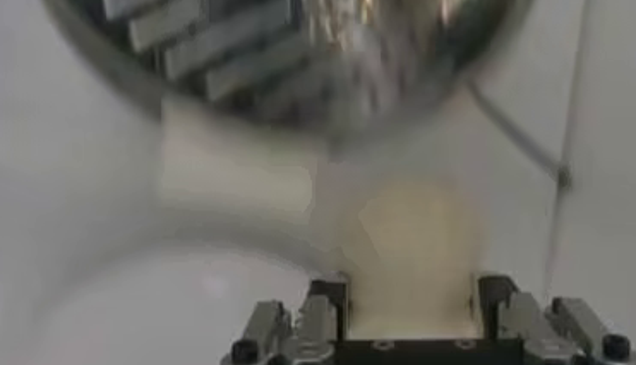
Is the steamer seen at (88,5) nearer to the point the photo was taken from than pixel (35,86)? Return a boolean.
True
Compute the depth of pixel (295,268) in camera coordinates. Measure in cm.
About 48.0 centimetres
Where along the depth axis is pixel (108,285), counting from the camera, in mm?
About 457 millimetres
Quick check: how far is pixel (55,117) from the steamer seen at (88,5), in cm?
About 16.3 centimetres
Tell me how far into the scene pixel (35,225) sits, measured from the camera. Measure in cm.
About 45.2 centimetres
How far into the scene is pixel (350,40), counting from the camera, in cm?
About 34.3 centimetres
